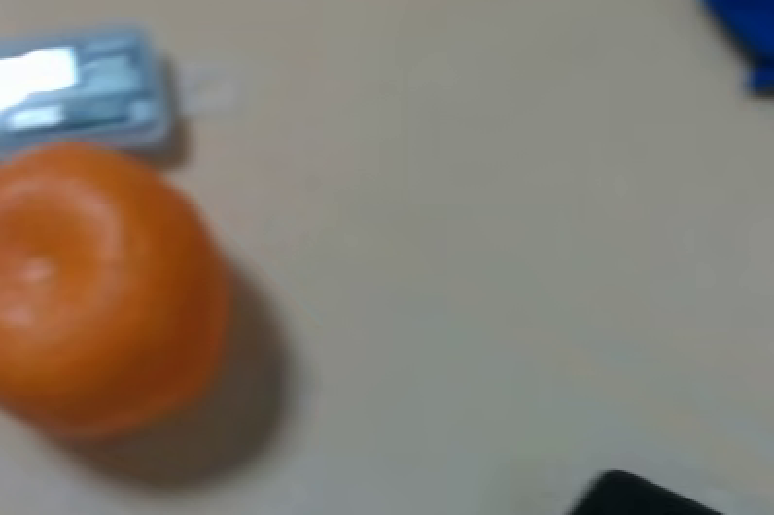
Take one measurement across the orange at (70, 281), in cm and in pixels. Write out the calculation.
True size ≈ 7.1 cm
Endpoints: (11, 162), (142, 424)
Size in pixels = √((142 - 11)² + (424 - 162)²) = 293 px
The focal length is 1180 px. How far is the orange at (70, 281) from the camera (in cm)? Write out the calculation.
Distance = focal length · true size / size in pixels = 1180 · 7.1 / 293 = 28.6 cm
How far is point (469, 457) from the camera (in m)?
0.344
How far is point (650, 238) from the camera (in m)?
0.357
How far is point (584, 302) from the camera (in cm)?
35.3
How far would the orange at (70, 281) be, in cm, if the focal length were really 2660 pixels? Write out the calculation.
Distance = focal length · true size / size in pixels = 2660 · 7.1 / 293 = 64.5 cm
